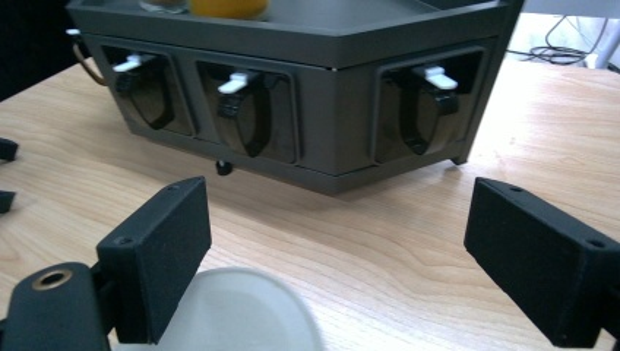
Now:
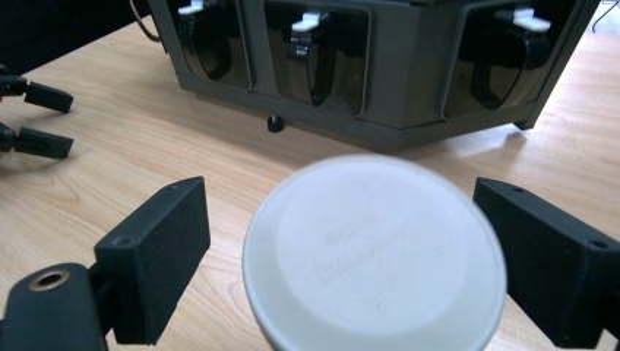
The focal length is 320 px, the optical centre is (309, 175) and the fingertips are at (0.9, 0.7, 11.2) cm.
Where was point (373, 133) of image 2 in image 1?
[312, 179]
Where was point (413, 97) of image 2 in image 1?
[343, 147]
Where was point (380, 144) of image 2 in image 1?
[320, 188]
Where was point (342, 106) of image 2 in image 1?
[281, 154]
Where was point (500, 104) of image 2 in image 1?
[425, 150]
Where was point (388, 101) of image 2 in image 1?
[321, 151]
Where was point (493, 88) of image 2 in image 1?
[421, 132]
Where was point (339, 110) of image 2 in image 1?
[278, 158]
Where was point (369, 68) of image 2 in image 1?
[298, 122]
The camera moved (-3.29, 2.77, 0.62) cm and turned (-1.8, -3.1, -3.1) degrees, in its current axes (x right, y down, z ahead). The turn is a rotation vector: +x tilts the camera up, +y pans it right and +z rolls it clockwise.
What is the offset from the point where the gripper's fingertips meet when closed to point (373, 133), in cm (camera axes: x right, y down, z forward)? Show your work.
Match in image 1: (312, 179)
Lens distortion: small
Without the rotation = (312, 179) rotated by (1.8, 3.1, 3.1) degrees = (329, 170)
Disparity in x = 329 − 373 = -44 px
Pixels from centre = 329 − 309 = 20 px
Depth = (focal length × move right − pixels from centre × move ahead) / disparity = (320 × (-3.29) − 20 × 0.62) / (-44) = (-1052.8 − 12.4) / (-44) = -1065.2 / (-44) = 24.2 cm
Right of the camera = (x − centre x) × depth / focal length = (373 − 309) × 24.2 / 320 = 4.8 cm
Down from the camera = (y − centre y) × depth / focal length = (133 − 175) × 24.2 / 320 = -3.2 cm
From the fingertips = (right, down, depth) − fingertips = (4.8, -3.2, 24.2) − (0.9, 0.7, 11.2) = (3.9, -3.9, 13.0) cm
Between the fingers? no
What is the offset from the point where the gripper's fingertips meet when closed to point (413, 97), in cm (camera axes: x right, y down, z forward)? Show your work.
Match in image 1: (343, 147)
Lens distortion: small
Without the rotation = (343, 147) rotated by (1.8, 3.1, 3.1) degrees = (363, 139)
Disparity in x = 363 − 413 = -50 px
Pixels from centre = 363 − 309 = 54 px
Depth = (focal length × move right − pixels from centre × move ahead) / disparity = (320 × (-3.29) − 54 × 0.62) / (-50) = (-1052.8 − 33.48) / (-50) = -1086.28 / (-50) = 21.7 cm
Right of the camera = (x − centre x) × depth / focal length = (413 − 309) × 21.7 / 320 = 7.1 cm
Down from the camera = (y − centre y) × depth / focal length = (97 − 175) × 21.7 / 320 = -5.3 cm
From the fingertips = (right, down, depth) − fingertips = (7.1, -5.3, 21.7) − (0.9, 0.7, 11.2) = (6.2, -6.0, 10.5) cm
Between the fingers? no
